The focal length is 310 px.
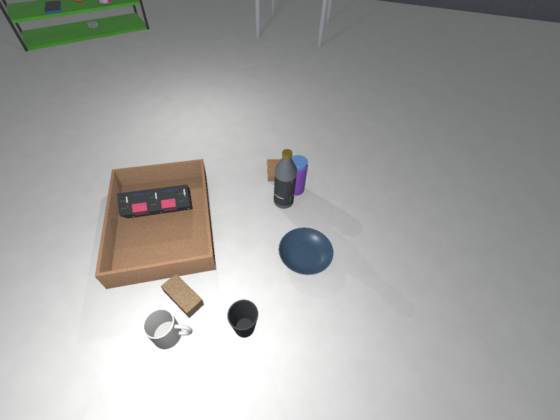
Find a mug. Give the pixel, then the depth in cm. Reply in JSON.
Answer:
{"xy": [161, 326], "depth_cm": 78.9}

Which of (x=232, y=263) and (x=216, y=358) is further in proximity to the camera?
(x=232, y=263)

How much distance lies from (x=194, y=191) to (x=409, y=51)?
1.601 metres

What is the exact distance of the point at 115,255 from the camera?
914mm

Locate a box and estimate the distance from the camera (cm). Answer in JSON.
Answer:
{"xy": [154, 201], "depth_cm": 94.9}

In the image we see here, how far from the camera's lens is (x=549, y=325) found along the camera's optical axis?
836 millimetres

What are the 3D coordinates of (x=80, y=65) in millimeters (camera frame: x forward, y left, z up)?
(1600, 1032, 749)

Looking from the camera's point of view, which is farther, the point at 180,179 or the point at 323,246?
the point at 180,179

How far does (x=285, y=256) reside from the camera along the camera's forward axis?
921 millimetres

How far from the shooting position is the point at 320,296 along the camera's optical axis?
2.828 ft

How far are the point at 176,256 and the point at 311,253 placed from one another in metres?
0.403

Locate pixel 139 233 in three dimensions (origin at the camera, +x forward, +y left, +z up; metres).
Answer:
(0.965, 0.439, -0.073)

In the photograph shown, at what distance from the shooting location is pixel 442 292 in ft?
2.904

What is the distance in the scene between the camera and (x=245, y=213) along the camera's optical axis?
1.036 meters

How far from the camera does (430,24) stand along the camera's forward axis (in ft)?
7.041

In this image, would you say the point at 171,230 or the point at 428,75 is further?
the point at 428,75

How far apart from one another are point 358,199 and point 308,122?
468mm

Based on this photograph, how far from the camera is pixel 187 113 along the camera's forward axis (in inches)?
54.10

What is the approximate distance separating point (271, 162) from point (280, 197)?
8.06 inches

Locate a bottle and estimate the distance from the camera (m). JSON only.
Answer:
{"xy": [285, 180], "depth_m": 0.950}
